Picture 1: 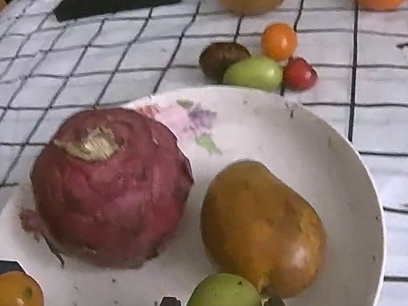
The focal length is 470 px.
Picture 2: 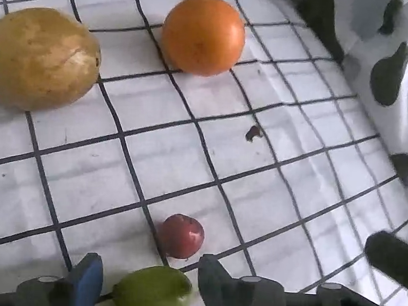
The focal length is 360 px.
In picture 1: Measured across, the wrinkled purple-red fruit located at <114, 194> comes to 7.3 cm.
